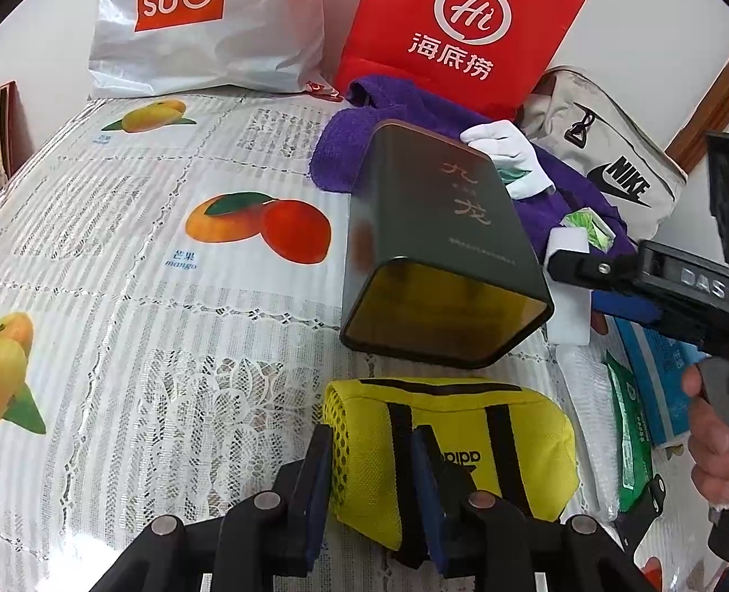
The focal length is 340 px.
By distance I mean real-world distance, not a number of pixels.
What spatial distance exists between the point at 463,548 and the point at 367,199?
138mm

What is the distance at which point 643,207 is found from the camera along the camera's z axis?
0.400 m

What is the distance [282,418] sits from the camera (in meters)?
0.124

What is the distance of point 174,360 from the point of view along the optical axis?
124 mm

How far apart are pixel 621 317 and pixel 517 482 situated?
6.67 inches

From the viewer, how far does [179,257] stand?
0.155 metres

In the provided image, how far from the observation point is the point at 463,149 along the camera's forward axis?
18.4 centimetres

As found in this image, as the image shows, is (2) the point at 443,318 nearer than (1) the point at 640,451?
Yes

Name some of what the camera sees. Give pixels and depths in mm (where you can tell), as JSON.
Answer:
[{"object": "dark green tin", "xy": [445, 256], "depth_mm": 115}, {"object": "lace tablecloth", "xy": [98, 296]}]

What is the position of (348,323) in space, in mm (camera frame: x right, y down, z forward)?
(-7, 11, 140)

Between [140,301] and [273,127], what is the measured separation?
191 mm

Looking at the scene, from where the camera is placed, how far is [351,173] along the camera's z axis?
215 mm

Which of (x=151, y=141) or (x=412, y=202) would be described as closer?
(x=412, y=202)

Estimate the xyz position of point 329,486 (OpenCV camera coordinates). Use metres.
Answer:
(-0.011, 0.058, 0.094)

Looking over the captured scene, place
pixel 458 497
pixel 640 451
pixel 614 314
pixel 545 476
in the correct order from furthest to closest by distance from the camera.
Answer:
pixel 614 314 → pixel 640 451 → pixel 545 476 → pixel 458 497

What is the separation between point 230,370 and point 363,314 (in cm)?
5.9

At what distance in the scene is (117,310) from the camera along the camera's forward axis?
12.7 centimetres

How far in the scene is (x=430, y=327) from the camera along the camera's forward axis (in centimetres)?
14.1
